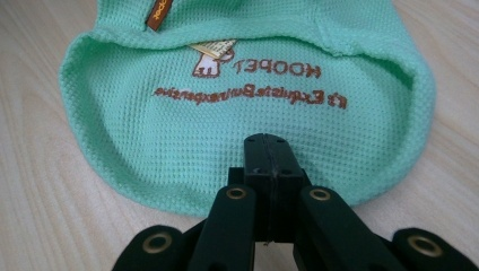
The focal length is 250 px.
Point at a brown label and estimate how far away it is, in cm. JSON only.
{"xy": [154, 17], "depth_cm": 12.6}
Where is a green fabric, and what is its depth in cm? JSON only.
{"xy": [160, 137], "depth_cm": 10.3}
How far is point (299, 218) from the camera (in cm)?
6.8
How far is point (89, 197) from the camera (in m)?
0.120
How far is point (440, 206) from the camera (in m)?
0.102
